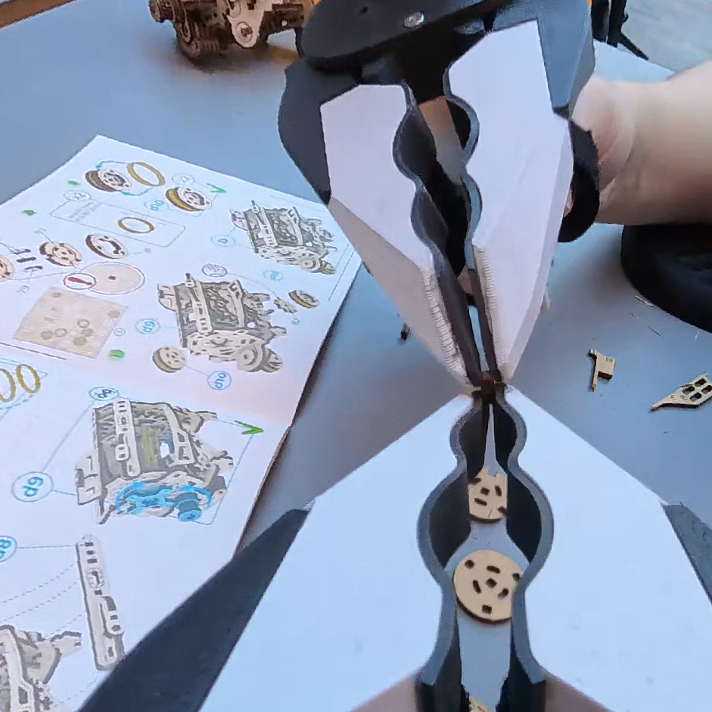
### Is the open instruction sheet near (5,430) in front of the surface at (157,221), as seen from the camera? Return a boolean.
True

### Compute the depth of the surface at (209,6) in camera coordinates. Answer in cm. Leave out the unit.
41.8

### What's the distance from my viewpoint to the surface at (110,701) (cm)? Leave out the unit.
7.1

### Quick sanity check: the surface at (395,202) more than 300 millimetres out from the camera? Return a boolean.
False

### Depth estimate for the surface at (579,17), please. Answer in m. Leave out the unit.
0.162

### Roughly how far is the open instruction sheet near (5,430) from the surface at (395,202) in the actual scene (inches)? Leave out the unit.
5.7

